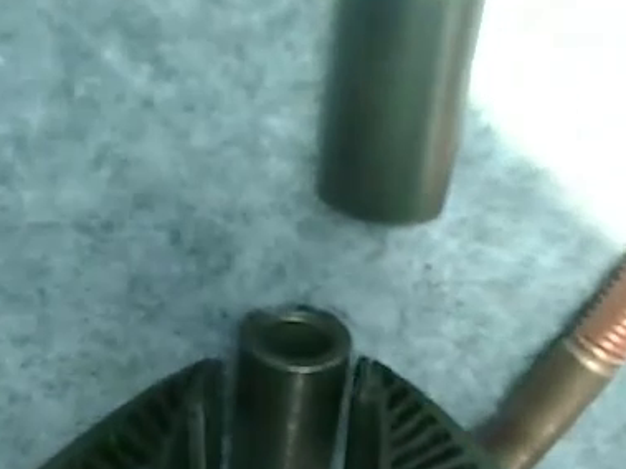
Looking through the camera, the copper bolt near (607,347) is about 117 millimetres away.
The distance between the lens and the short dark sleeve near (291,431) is 113 millimetres.
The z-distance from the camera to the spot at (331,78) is 98 millimetres.
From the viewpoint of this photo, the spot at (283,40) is 102 millimetres away.
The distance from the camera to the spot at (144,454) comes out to 100 millimetres.
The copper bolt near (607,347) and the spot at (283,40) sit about 68 millimetres from each other.
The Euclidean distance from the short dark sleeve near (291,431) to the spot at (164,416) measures 19 millimetres.
